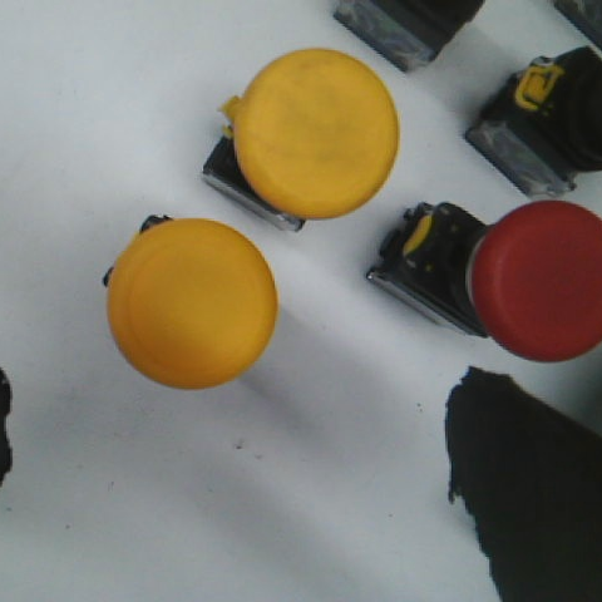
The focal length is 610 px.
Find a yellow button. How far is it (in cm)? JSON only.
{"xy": [191, 307], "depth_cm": 13.5}
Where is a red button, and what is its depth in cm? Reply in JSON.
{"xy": [551, 266], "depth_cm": 14.5}
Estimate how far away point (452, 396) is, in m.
0.11
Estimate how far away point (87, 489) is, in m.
0.21
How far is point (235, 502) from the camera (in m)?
0.21
